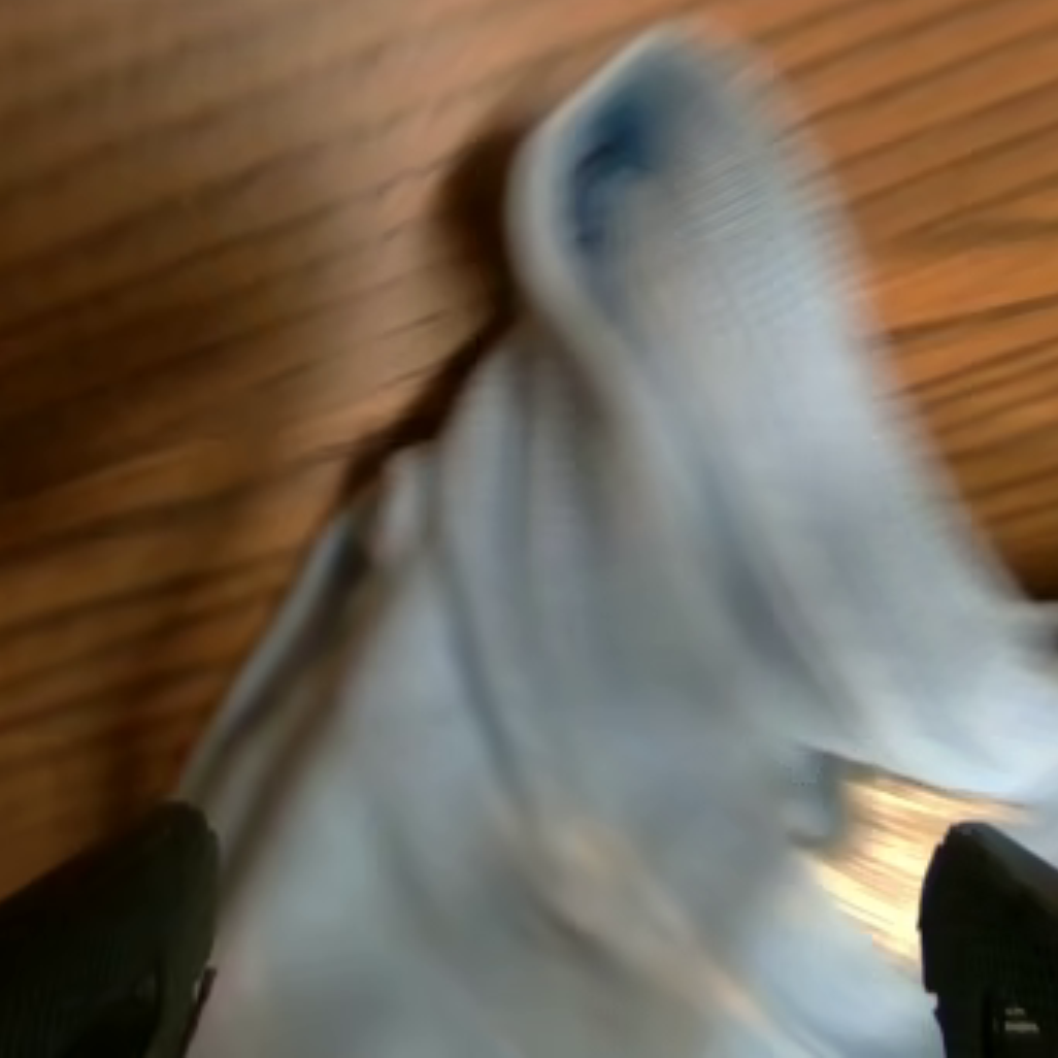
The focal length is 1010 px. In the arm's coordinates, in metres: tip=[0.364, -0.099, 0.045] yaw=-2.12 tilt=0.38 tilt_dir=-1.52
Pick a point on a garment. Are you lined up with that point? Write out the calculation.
Garment: at (654, 604)
Where the gripper would land: (457, 658)
Error right in the image ≈ 0.030 m
Error up in the image ≈ 0.005 m
Image right, in the arm's axes = (cos(yaw), sin(yaw)) = (cos(-2.12), sin(-2.12)) = (-0.522, -0.853)
Image up, in the arm's axes = (-sin(yaw), cos(yaw)) = (0.853, -0.522)
Move = error right · image right + error up · image up = 0.030 · (-0.522, -0.853) + 0.005 · (0.853, -0.522) = (-0.011, -0.028) m
Goal = tip + move = (0.364, -0.099) + (-0.011, -0.028) = (0.353, -0.127) m
Distance to move = √((-0.011)² + (-0.028)²) = 0.030 m
Lined up (within 0.02 m)? 0.030 ≥ 0.02, so no
